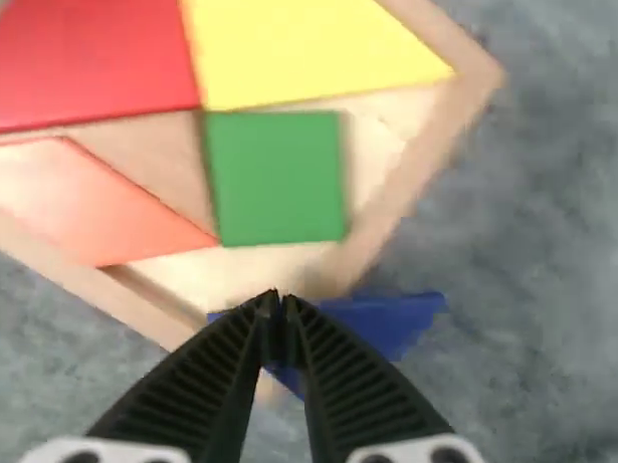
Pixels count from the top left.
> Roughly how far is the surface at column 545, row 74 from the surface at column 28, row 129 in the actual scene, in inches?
Somewhere around 5.7 in.
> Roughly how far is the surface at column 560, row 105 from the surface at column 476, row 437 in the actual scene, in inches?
Somewhere around 4.3 in.
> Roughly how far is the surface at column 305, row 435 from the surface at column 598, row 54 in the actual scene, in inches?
Somewhere around 5.8 in.
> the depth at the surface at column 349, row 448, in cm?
Close to 7.8 cm.
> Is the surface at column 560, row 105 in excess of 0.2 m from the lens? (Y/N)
N
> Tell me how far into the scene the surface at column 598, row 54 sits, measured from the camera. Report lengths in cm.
I'd say 13.5 cm.
